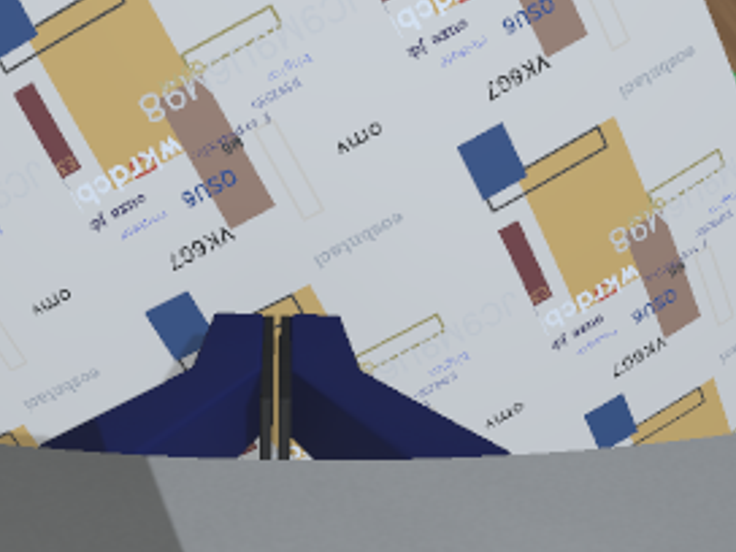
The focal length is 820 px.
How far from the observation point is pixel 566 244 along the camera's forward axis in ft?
0.595

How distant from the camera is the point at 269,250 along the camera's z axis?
17.3 cm

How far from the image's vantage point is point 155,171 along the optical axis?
0.164m

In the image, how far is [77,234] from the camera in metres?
0.166

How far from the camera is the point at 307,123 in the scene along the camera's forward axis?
16.5 cm

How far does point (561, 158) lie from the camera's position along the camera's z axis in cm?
17.4

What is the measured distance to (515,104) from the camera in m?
0.169
